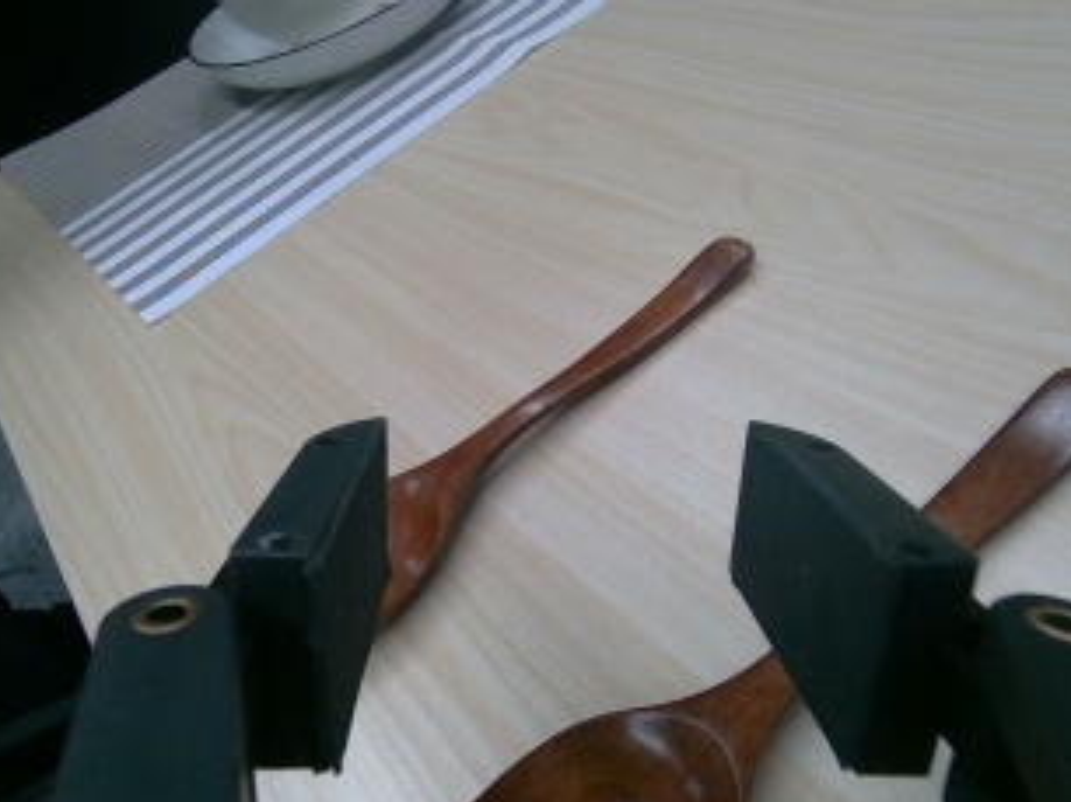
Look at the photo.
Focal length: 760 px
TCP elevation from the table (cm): 7.2
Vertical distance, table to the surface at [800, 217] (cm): 0.0
